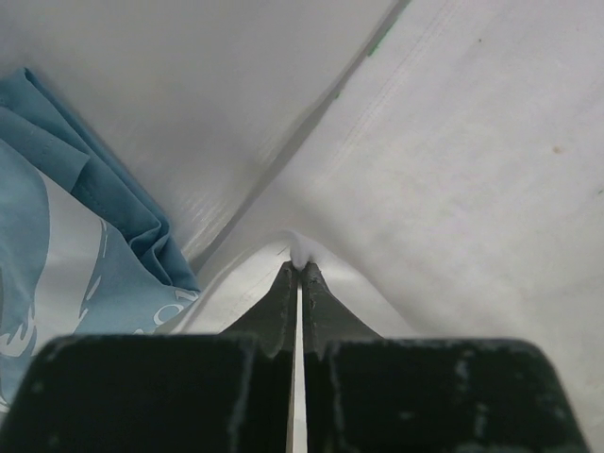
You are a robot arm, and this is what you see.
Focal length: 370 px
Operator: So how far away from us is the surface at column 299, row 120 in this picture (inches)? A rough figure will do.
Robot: 7in
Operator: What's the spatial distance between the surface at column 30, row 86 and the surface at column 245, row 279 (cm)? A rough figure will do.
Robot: 12cm
